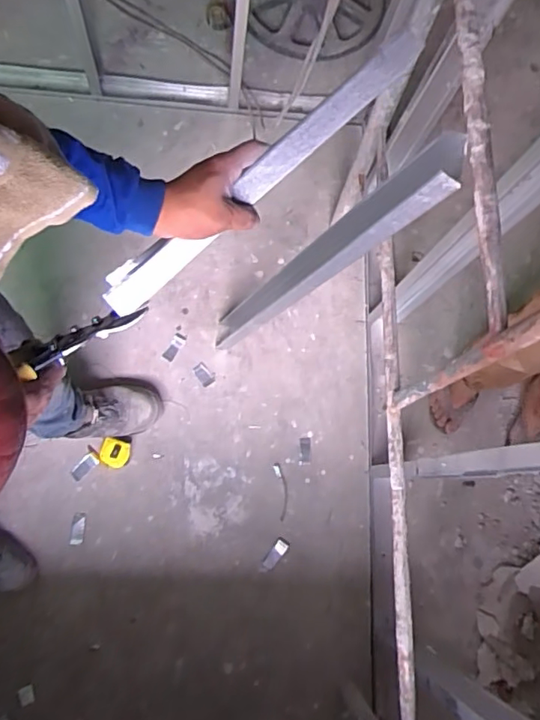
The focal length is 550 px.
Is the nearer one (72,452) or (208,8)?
(72,452)

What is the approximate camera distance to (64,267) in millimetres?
1485

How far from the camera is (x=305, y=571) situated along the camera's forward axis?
1.351 metres

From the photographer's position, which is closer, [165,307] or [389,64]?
[389,64]

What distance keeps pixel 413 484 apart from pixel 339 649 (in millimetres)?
420

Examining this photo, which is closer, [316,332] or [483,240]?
[483,240]

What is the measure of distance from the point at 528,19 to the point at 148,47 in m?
1.196

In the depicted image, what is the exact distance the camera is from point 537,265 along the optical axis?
158.0 cm

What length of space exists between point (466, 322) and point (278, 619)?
894mm

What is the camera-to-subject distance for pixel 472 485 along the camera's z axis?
138.1cm

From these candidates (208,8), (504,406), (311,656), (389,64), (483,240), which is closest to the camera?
(389,64)

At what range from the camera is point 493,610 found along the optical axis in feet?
4.276

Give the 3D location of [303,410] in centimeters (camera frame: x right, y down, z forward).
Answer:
(8.6, 12.9, 142.2)

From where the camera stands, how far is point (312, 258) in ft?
3.037

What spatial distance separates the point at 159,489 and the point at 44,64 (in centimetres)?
125.5

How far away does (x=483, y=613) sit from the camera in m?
1.307

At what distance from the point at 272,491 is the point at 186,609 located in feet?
1.158

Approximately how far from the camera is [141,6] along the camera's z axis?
162.2cm

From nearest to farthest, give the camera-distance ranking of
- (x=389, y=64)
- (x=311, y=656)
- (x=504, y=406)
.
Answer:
1. (x=389, y=64)
2. (x=311, y=656)
3. (x=504, y=406)

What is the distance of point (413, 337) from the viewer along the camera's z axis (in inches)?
57.94

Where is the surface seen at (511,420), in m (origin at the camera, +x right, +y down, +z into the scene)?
(0.623, 0.156, 1.444)

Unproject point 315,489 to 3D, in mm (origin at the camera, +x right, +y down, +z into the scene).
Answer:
(113, 322, 1381)

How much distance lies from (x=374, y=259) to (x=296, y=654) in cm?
102.0
